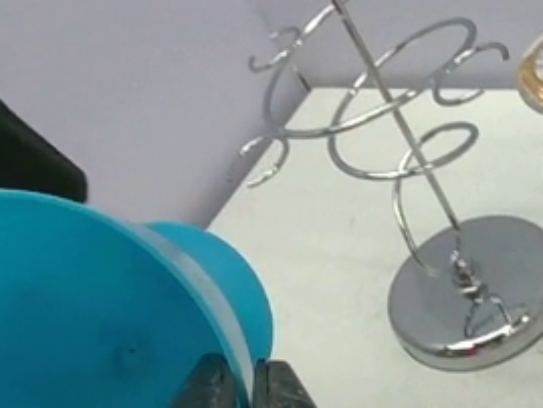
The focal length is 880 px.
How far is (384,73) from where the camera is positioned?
0.993 meters

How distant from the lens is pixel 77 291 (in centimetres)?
15.6

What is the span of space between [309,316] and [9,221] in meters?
0.670

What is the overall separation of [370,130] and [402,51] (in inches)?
3.50

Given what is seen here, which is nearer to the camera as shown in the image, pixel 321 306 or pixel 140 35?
pixel 321 306

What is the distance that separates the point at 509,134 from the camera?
835 mm

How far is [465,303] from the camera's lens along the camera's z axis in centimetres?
69.2

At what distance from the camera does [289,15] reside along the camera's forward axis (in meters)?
1.009

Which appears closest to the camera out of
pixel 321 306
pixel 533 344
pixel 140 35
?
pixel 533 344

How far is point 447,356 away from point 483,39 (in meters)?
0.344

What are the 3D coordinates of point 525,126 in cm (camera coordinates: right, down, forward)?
(23.9, -7.2, 83.2)

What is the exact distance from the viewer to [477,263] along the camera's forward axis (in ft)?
2.347

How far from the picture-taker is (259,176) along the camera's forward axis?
3.278 ft

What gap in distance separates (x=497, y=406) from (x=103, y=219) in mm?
542

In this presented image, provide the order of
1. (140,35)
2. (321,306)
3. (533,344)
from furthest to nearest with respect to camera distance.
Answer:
1. (140,35)
2. (321,306)
3. (533,344)

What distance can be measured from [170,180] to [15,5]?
249mm

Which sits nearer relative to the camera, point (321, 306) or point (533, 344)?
point (533, 344)

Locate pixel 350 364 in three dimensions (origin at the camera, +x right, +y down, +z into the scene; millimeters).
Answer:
(66, 135, 730)

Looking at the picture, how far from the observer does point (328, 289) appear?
31.97 inches

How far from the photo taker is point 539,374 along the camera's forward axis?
62.8 centimetres

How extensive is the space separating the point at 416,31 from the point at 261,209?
24.7cm

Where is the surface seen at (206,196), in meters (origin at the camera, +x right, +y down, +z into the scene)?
(-0.074, -0.007, 1.008)
